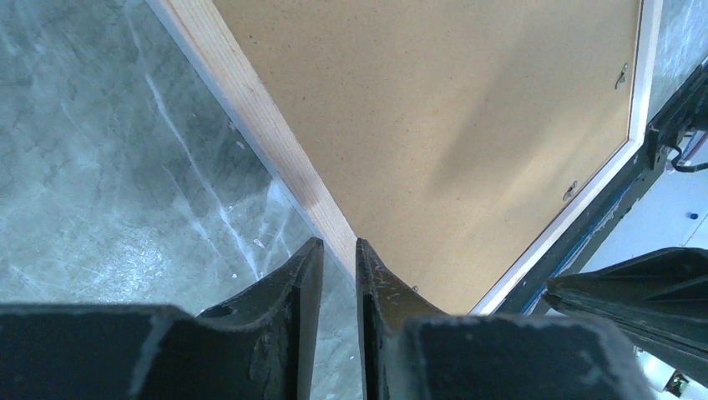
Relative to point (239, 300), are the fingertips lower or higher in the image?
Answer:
Higher.
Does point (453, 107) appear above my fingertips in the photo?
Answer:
Yes.
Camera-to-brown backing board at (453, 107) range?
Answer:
Around 211 millimetres.
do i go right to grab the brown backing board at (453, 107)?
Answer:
yes
